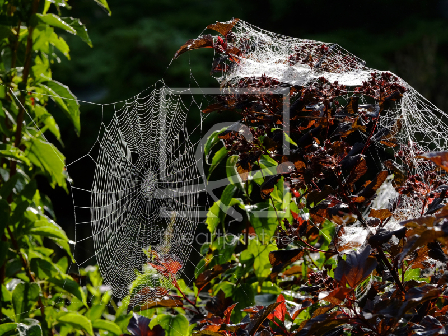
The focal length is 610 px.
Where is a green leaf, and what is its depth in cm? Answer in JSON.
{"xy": [64, 101], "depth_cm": 68.7}
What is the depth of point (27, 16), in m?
0.653
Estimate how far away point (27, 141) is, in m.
0.656
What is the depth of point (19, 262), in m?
0.652
